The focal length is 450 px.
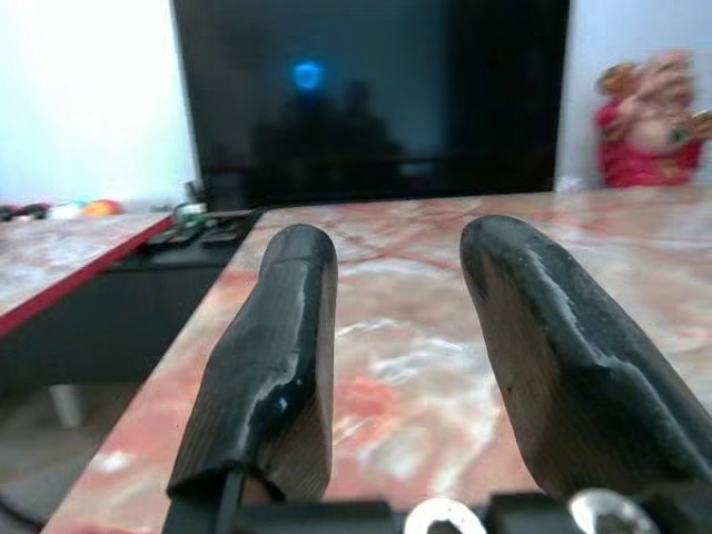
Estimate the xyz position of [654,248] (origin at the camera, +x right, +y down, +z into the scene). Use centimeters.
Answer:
(36.0, -1.8, 53.4)

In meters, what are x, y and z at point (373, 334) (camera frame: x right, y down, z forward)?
(0.015, 0.057, 0.362)

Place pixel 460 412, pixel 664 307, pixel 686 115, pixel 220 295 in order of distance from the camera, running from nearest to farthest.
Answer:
pixel 460 412 → pixel 664 307 → pixel 220 295 → pixel 686 115

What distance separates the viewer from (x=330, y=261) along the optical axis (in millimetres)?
89

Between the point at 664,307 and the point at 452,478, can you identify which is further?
the point at 664,307

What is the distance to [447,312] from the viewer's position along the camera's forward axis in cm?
39.6

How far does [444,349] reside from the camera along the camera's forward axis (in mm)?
333

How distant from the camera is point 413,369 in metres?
0.309

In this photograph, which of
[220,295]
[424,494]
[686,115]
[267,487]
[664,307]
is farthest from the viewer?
[686,115]

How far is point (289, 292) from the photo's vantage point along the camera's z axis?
0.069 m

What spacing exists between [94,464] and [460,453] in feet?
0.647

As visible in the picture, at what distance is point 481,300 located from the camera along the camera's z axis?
9.3 centimetres

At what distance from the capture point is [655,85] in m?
1.241

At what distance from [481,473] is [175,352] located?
25.0 cm

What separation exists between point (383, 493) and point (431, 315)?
199 mm

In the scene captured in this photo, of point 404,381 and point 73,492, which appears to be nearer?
point 73,492

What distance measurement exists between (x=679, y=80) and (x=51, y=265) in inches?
60.40

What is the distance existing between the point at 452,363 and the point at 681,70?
1.379 metres

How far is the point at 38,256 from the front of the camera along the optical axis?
2.028ft

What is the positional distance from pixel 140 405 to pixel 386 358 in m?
0.169

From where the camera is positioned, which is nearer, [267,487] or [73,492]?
[267,487]

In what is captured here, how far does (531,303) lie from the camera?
0.067 m

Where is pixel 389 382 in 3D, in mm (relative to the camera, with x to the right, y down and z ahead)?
(23, 79, 297)
